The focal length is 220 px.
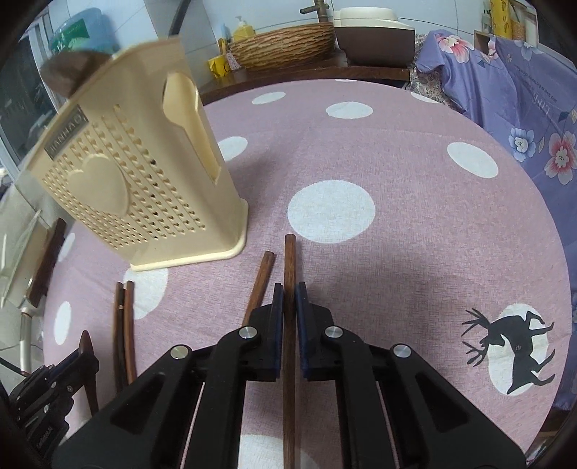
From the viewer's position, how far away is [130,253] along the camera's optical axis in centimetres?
16.4

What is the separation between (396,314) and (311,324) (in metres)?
0.064

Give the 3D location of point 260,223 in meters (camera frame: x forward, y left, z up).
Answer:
(0.184, 0.024, 0.008)

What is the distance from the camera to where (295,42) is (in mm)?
476

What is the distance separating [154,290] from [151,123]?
144mm

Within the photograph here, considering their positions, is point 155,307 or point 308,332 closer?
point 308,332

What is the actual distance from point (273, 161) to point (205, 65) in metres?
0.927

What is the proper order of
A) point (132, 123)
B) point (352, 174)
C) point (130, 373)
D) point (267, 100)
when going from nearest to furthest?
point (132, 123)
point (130, 373)
point (352, 174)
point (267, 100)

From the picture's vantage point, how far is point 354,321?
4.74 inches

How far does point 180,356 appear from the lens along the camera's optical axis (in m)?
0.062

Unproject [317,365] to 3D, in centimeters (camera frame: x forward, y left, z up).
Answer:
(6.6, -1.0, -4.6)

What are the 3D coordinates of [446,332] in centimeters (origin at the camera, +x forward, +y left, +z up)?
(9.9, -9.5, -6.0)

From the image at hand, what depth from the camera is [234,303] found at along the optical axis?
144mm

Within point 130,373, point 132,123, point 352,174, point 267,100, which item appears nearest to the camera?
point 132,123

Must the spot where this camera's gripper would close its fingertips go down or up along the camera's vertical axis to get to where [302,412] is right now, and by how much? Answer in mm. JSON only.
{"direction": "down", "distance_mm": 63}

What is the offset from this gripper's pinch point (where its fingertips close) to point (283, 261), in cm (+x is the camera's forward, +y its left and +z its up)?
(2.7, 0.5, 1.6)

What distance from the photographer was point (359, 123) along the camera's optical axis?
9.96 inches

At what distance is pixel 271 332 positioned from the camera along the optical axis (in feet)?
0.269

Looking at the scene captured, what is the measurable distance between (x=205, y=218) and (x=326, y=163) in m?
0.135

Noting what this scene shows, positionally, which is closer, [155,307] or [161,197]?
[161,197]

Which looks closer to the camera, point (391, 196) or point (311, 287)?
point (311, 287)

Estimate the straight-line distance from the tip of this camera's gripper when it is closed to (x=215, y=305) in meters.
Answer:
0.058

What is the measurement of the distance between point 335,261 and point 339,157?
12.0 centimetres

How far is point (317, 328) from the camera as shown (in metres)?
0.084

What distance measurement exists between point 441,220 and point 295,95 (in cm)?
35.3

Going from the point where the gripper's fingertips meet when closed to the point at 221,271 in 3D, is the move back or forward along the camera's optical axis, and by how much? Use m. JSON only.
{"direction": "forward", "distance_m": 0.034}

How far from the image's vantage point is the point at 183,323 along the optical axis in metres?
0.141
